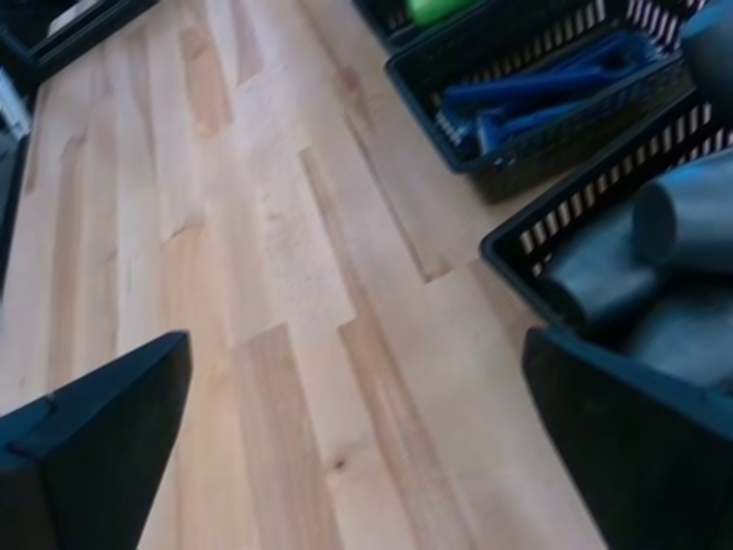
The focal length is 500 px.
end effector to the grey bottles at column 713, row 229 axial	6 cm
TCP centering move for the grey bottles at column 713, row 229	right by 12 cm / up by 1 cm
